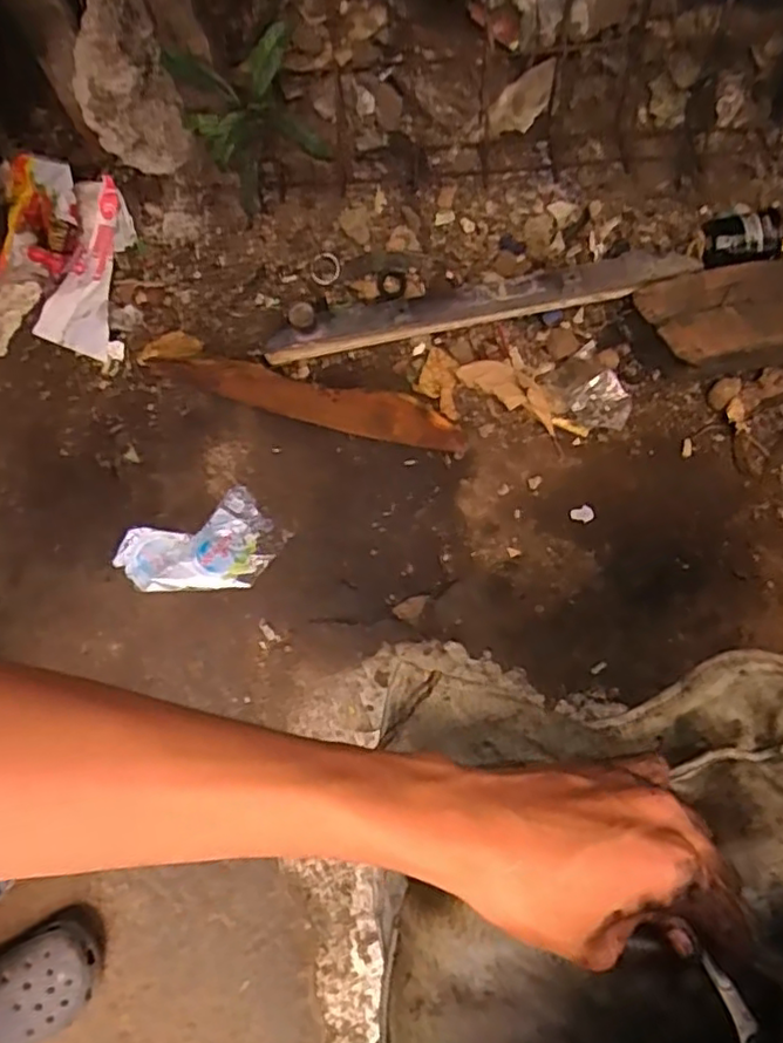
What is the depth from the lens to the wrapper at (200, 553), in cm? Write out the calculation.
Edges: (130, 582), (273, 524)
Physical size across the line of sight: about 20.1 cm
Apparent size = sqrt((273 - 130)^2 + (582 - 524)^2) = 154 px
Focal length: about 710 px
Depth = focal length * physical size / apparent size = 710 * 20.1 / 154 = 92.7 cm
